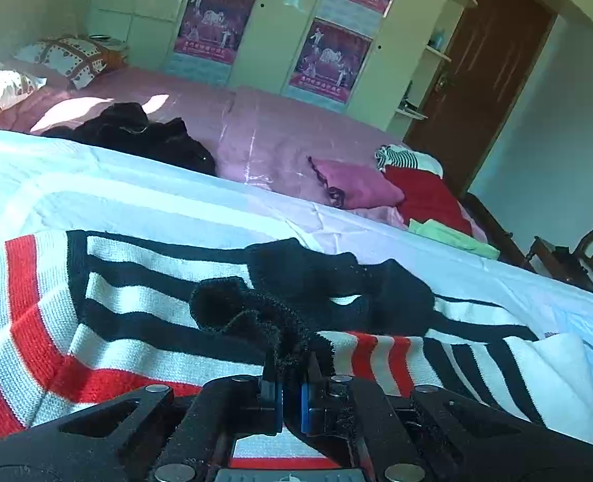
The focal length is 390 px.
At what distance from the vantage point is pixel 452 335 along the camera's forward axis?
28.2 cm

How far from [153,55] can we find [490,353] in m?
2.417

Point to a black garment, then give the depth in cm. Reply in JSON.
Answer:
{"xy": [132, 134], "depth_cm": 71.7}

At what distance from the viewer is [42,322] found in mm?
157

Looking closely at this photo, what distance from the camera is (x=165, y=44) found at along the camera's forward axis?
2.063 meters

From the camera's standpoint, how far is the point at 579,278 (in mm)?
1894

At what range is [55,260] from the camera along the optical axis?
7.70 inches

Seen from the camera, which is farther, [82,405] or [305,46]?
[305,46]

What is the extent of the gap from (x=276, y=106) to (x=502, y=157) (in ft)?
8.077

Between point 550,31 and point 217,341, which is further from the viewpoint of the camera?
point 550,31

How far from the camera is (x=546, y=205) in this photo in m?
2.539

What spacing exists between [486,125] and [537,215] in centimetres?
91.8

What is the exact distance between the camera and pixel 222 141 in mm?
1137

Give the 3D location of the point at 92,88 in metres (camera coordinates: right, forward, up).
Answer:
(-0.771, 1.278, 0.595)

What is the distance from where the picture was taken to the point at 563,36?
2.444 meters

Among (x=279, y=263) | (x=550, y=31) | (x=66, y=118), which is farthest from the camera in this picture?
(x=550, y=31)

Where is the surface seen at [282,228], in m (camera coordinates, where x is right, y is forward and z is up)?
(-0.011, 0.320, 0.010)

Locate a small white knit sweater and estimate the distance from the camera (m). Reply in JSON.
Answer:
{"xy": [28, 323], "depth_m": 0.154}

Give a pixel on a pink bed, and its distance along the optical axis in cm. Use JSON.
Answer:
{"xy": [238, 130], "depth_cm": 121.5}

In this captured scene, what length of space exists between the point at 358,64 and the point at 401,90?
1.134 ft
